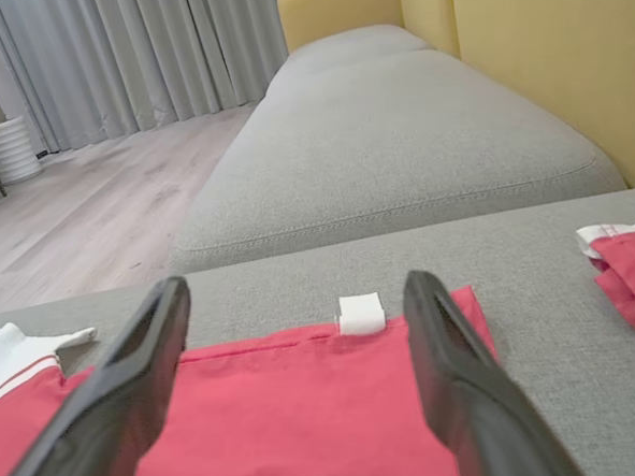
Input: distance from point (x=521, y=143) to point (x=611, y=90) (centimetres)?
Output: 12 centimeters
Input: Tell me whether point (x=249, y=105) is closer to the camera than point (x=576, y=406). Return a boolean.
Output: False
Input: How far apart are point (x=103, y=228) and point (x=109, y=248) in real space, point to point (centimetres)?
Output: 25 centimeters
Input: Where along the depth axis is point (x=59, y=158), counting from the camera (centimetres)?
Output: 354 centimeters
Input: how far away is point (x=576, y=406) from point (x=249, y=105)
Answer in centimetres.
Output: 358 centimeters
